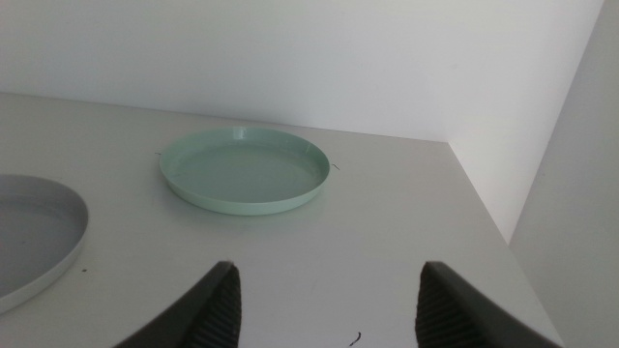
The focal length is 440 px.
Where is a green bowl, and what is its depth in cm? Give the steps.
Position in the image: (247, 172)
Edges: (159, 165), (327, 177)
Size in the image = √((327 − 159)² + (177 − 165)²) = 168 px
Actual size ≈ 17.9 cm
Depth = focal length × actual size / size in the image = 440 × 17.9 / 168 = 46.9 cm
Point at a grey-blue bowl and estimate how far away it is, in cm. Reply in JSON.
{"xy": [29, 243], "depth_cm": 35.4}
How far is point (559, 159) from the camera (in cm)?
61.3
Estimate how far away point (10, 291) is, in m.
0.306
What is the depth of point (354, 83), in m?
0.613
